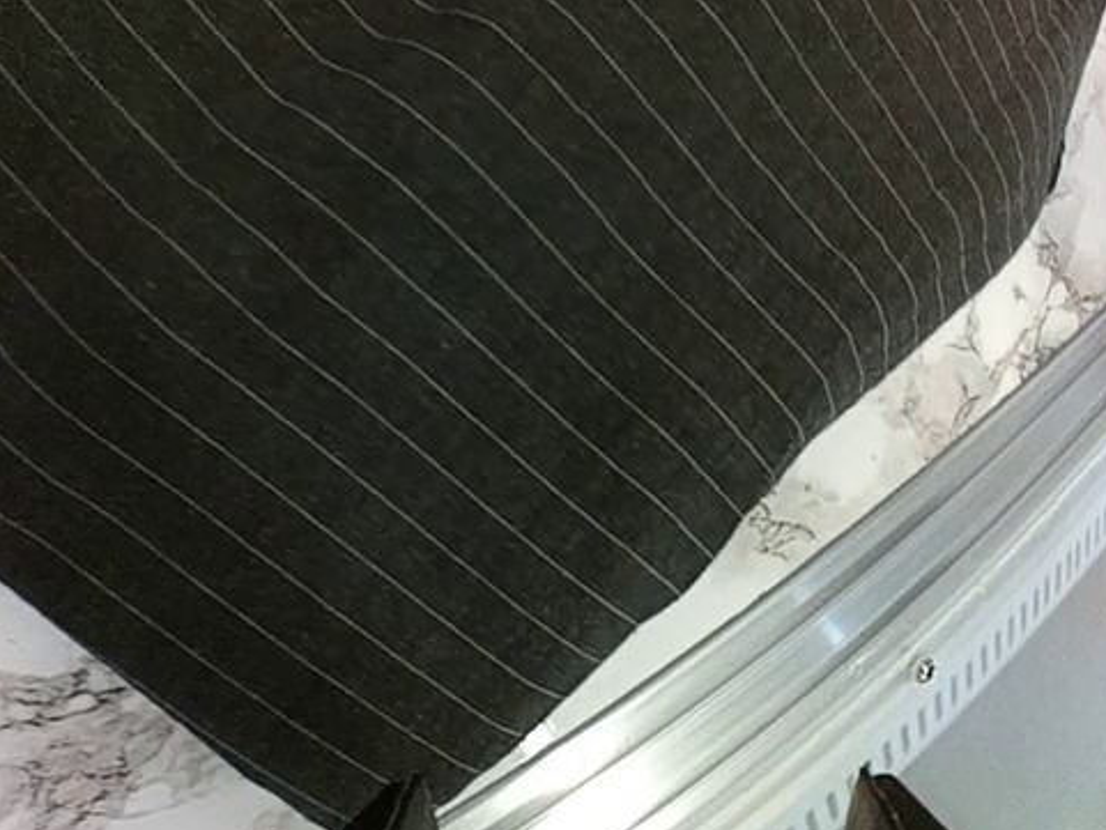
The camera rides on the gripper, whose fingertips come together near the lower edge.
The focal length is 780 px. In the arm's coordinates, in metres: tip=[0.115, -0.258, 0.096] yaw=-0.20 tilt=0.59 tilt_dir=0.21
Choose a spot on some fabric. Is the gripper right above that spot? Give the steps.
Fabric: at (394, 235)
Spot straight below the gripper: (450, 610)
Gap right in the image ≈ -0.005 m
Gap up in the image ≈ 0.078 m
Image right, in the arm's axes = (cos(yaw), sin(yaw)) = (cos(-0.20), sin(-0.20)) = (0.980, -0.199)
Image up, in the arm's axes = (-sin(yaw), cos(yaw)) = (0.199, 0.980)
Move = gap right × image right + gap up × image up = -0.005 × (0.980, -0.199) + 0.078 × (0.199, 0.980) = (0.011, 0.077) m
Goal = tip + move = (0.115, -0.258) + (0.011, 0.077) = (0.126, -0.181) m
Distance to move = √(0.011² + 0.077²) = 0.078 m
Lined up (within 0.02 m)? 0.078 ≥ 0.02, so no
